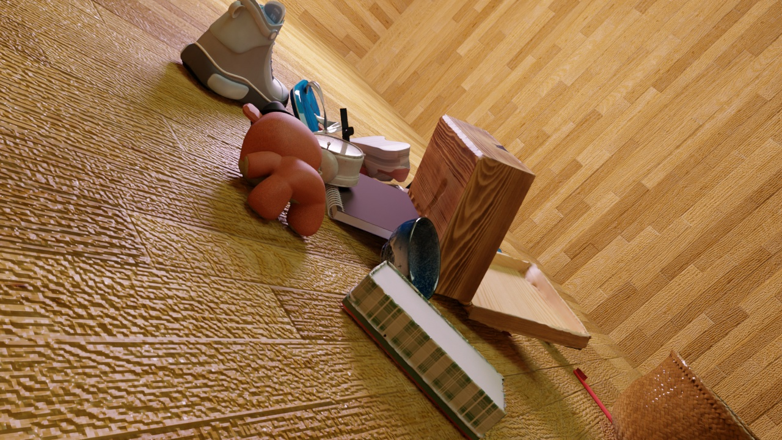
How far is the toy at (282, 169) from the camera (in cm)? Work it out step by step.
Edge pixels: (285, 110), (292, 229)
True size across the line of sight ≈ 13.9 cm
Size in the image = √((292 - 285)² + (229 - 110)²) = 119 px
Focal length ≈ 560 px
Distance from the camera = focal length · true size / size in the image = 560 · 13.9 / 119 = 65.4 cm
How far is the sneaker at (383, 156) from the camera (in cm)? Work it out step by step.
Edge pixels: (355, 144), (410, 145)
True size across the line of sight ≈ 12.0 cm
Size in the image = √((410 - 355)² + (145 - 144)²) = 55 px
Distance from the camera = focal length · true size / size in the image = 560 · 12.0 / 55 = 122.2 cm
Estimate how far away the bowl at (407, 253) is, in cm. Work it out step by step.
Edge pixels: (425, 217), (425, 298)
True size across the line of sight ≈ 11.2 cm
Size in the image = 298 - 217 = 81 px
Distance from the camera = focal length · true size / size in the image = 560 · 11.2 / 81 = 77.4 cm
